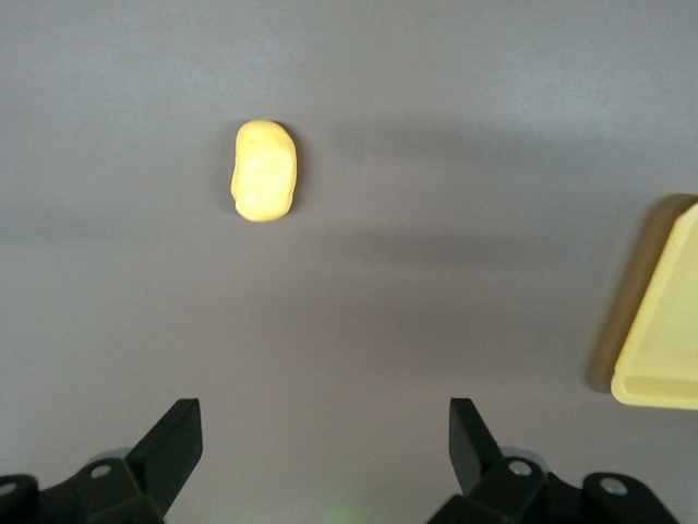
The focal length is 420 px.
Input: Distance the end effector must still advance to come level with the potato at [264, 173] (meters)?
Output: 0.210 m
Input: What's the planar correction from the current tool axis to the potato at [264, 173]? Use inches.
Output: left by 2.6 in, then up by 4.9 in
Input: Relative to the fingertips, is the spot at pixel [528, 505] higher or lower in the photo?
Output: lower
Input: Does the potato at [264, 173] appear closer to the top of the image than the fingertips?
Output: yes
